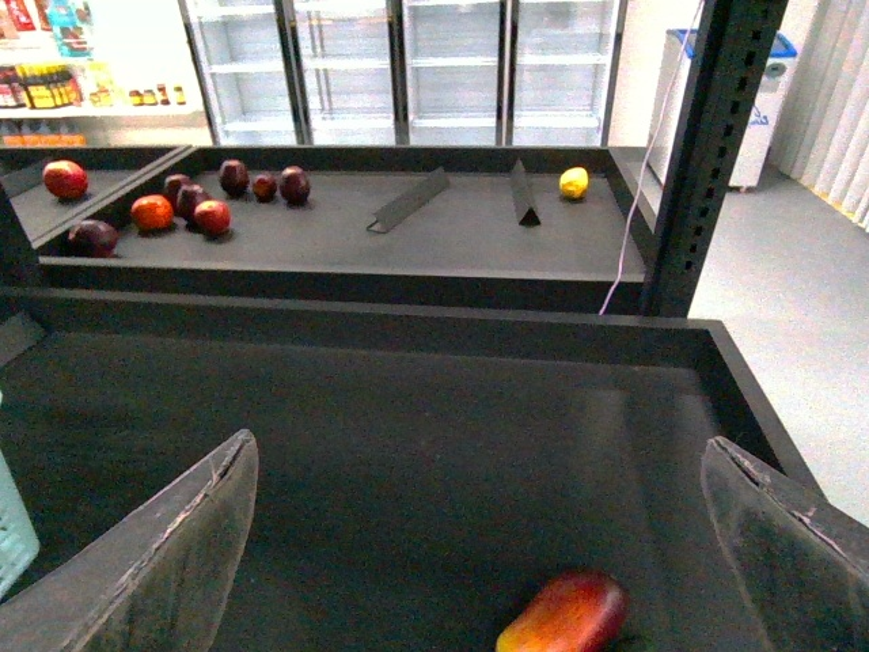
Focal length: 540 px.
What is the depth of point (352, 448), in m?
0.659
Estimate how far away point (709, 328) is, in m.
0.749
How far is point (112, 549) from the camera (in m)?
0.069
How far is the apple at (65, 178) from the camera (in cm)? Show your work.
Actual size: about 9.7 cm
Edges: (65, 160), (65, 198)
Size in pixels = 198 - 160 = 38 px
Distance = focal length * actual size / size in pixels = 540 * 9.7 / 38 = 137.8 cm
